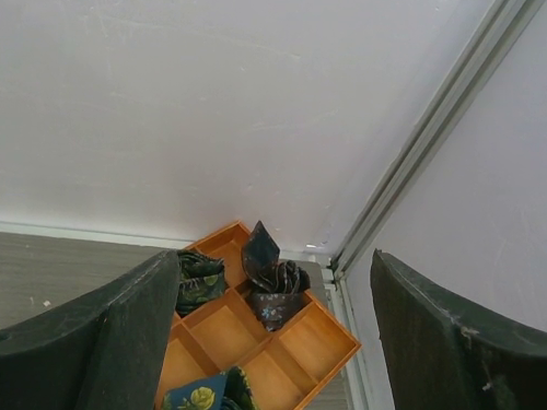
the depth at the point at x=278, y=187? 0.623 metres.
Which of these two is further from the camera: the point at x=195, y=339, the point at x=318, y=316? The point at x=318, y=316.
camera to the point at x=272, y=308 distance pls 0.538 metres.
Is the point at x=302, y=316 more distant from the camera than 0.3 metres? Yes.
